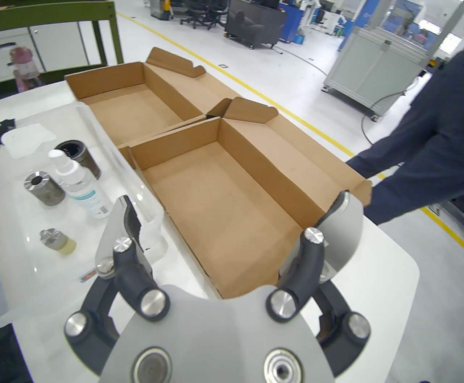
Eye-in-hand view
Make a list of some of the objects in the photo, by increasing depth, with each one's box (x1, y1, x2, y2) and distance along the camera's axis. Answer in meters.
1. clear spray bottle: [48, 149, 112, 219], 0.219 m
2. metal cylinder: [40, 228, 76, 255], 0.225 m
3. metal cylinder: [24, 171, 66, 206], 0.259 m
4. metal cylinder: [55, 140, 101, 179], 0.298 m
5. open cardboard box: [128, 98, 371, 298], 0.377 m
6. open cardboard box: [66, 48, 239, 149], 0.489 m
7. grey machine cabinet: [322, 0, 464, 121], 1.665 m
8. black office chair: [314, 8, 325, 24], 4.335 m

